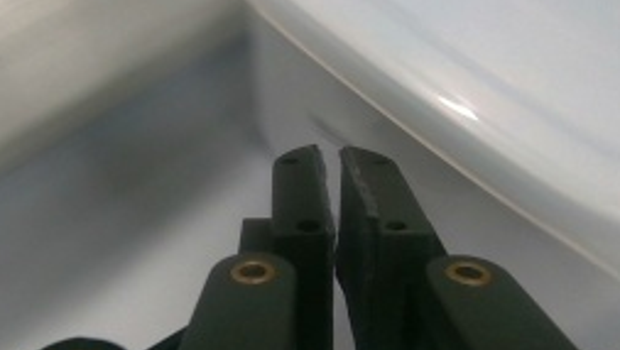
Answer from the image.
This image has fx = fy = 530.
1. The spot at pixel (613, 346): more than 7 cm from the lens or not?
Yes
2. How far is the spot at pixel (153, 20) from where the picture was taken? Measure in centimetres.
About 16.3 cm
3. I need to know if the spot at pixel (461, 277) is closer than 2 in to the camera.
No
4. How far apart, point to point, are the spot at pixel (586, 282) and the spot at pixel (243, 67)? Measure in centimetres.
About 11.9 cm
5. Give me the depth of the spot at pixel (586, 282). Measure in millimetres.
About 137 mm
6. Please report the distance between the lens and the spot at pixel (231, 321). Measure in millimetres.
About 66 mm
